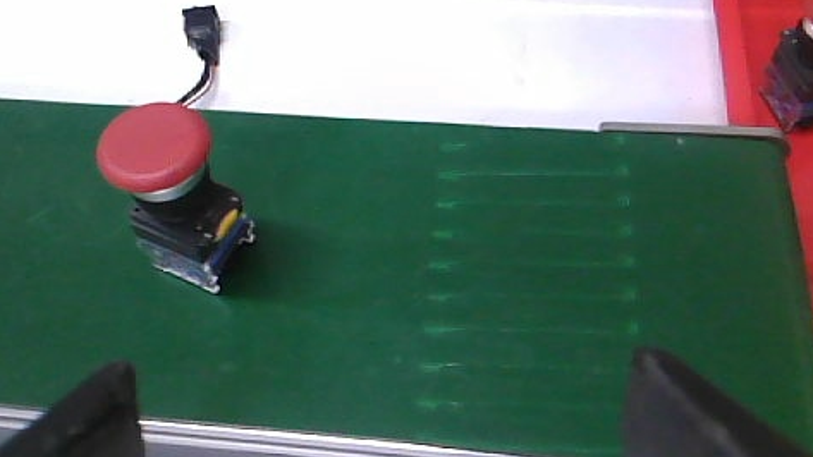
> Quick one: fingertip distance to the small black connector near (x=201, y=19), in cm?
About 43.0 cm
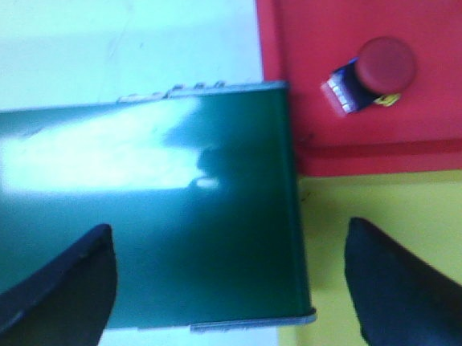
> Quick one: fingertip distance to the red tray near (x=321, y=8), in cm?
About 27.5 cm
